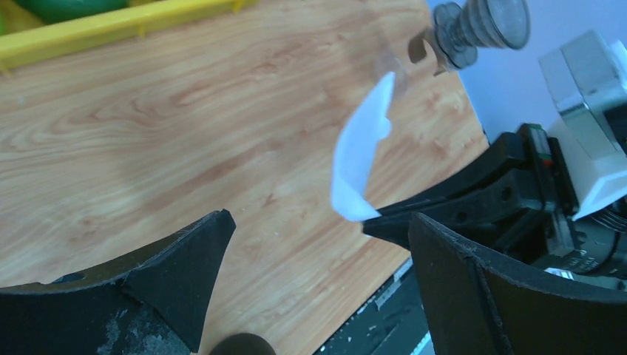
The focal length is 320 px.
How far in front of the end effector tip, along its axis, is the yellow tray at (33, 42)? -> Along the gripper's pointing direction, the yellow tray at (33, 42) lies ahead of the fingertips by 17.1 cm.
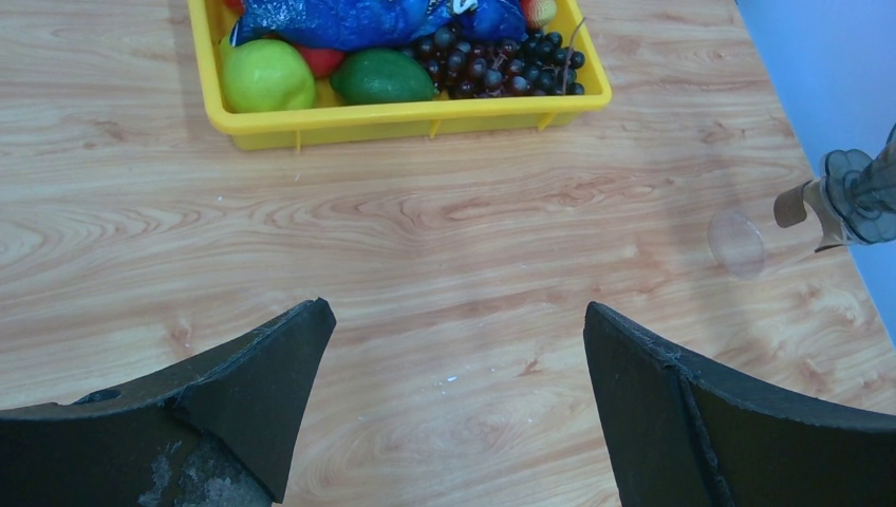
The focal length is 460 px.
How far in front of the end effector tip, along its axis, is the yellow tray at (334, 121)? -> Along the gripper's pointing direction, the yellow tray at (334, 121) lies ahead of the fingertips by 22.9 cm.
